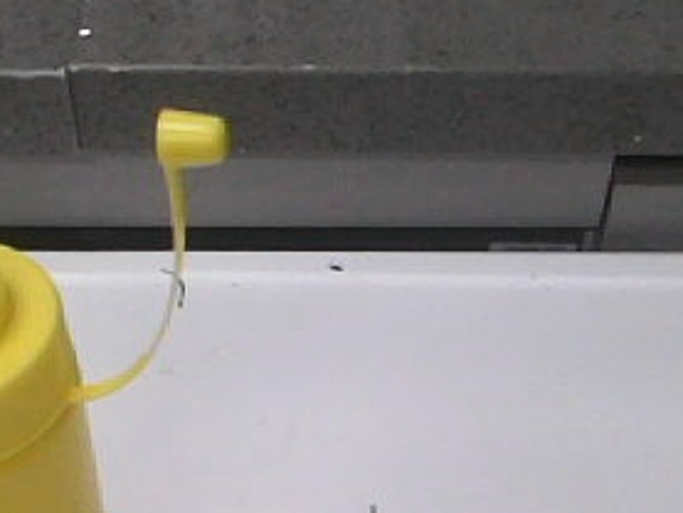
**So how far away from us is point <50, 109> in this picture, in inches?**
Depth: 19 inches.

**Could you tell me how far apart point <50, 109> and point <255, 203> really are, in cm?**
They're about 10 centimeters apart.

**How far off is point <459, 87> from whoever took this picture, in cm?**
49 centimeters or so.

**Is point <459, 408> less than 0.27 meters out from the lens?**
No.

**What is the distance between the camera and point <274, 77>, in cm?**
The camera is 49 centimeters from point <274, 77>.

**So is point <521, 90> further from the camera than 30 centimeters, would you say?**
Yes.

